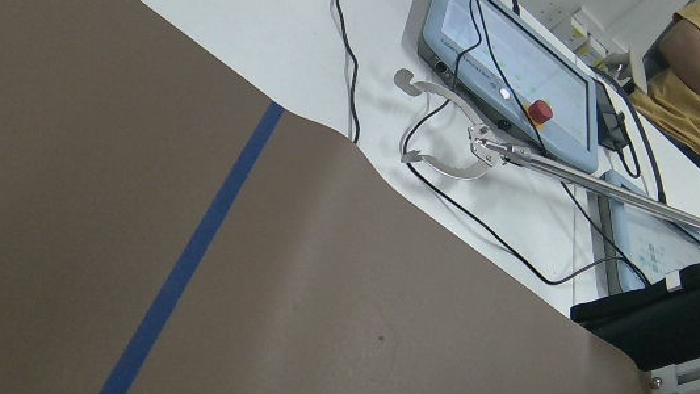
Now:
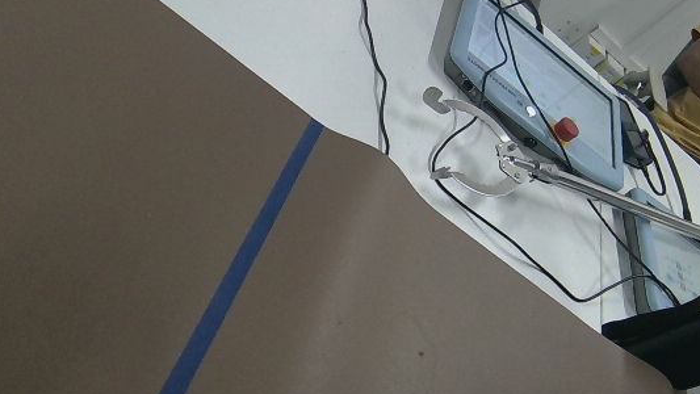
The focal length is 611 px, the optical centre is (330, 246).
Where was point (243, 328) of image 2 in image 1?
[195, 315]
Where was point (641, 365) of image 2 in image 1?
[607, 347]
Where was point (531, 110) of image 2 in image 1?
[505, 93]
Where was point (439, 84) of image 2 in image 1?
[410, 66]
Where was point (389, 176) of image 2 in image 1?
[351, 160]
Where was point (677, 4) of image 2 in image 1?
out of view
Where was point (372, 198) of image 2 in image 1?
[333, 182]
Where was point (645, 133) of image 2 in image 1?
[621, 115]
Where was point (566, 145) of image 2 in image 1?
[540, 127]
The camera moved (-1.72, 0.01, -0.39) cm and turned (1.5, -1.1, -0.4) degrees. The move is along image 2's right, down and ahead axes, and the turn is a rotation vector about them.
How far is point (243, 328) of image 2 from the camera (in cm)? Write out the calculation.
Same point in image 1: (195, 315)
Lens distortion: small
Corrected for the turn = (195, 315) rotated by (-1.5, 1.1, 0.4) degrees = (206, 330)
Disparity in x = 206 − 243 = -37 px
Pixels from centre = 206 − 330 = -124 px
Depth = (focal length × move right − pixels from centre × move ahead) / disparity = (611 × (-1.72) − (-124) × (-0.39)) / (-37) = (-1050.92 − 48.36) / (-37) = -1099.28 / (-37) = 29.7 cm
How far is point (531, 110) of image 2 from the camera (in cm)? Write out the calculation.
Same point in image 1: (505, 93)
Lens distortion: small
Corrected for the turn = (505, 93) rotated by (-1.5, 1.1, 0.4) degrees = (518, 110)
Disparity in x = 518 − 531 = -13 px
Pixels from centre = 518 − 330 = 188 px
Depth = (focal length × move right − pixels from centre × move ahead) / disparity = (611 × (-1.72) − 188 × (-0.39)) / (-13) = (-1050.92 − (-73.32)) / (-13) = -977.6 / (-13) = 75.2 cm
